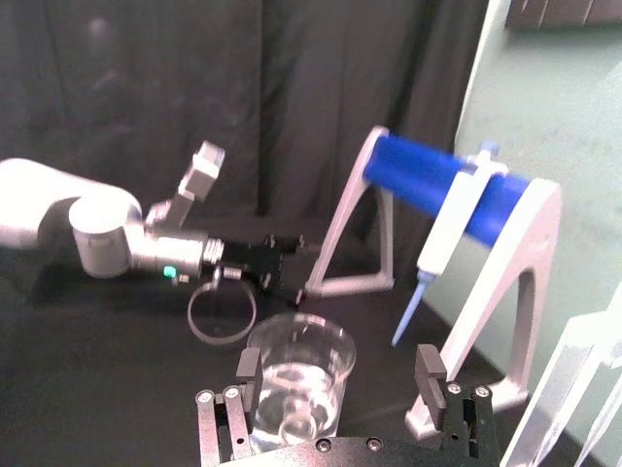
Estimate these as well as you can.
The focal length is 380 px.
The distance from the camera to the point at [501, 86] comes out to 83 cm.
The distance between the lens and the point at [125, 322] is 52 cm.
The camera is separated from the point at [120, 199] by 46 cm.
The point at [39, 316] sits 50 cm from the camera.
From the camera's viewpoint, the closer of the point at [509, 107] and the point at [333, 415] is the point at [333, 415].
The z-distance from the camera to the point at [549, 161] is 74 cm.
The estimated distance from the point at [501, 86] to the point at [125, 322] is 86 cm.
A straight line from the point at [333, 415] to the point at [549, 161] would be 68 cm long.
